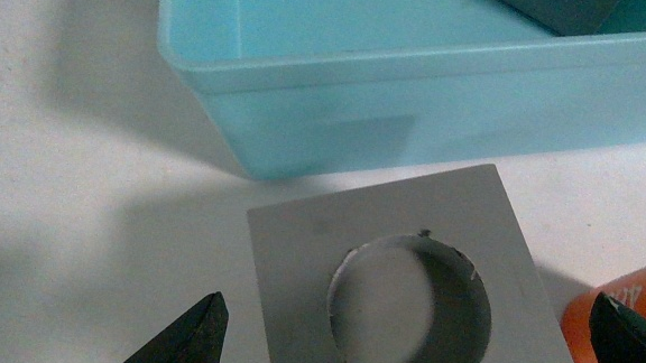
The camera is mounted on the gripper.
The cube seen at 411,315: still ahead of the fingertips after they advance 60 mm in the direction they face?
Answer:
no
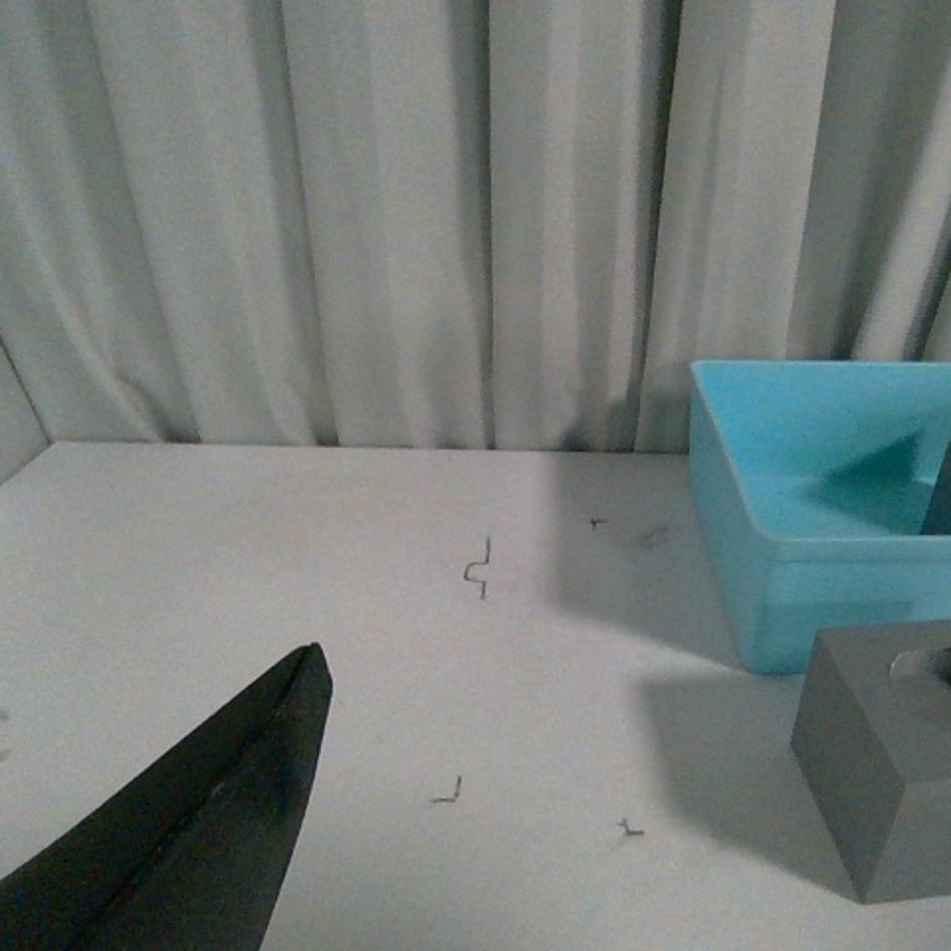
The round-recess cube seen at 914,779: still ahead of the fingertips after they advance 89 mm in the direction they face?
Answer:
yes
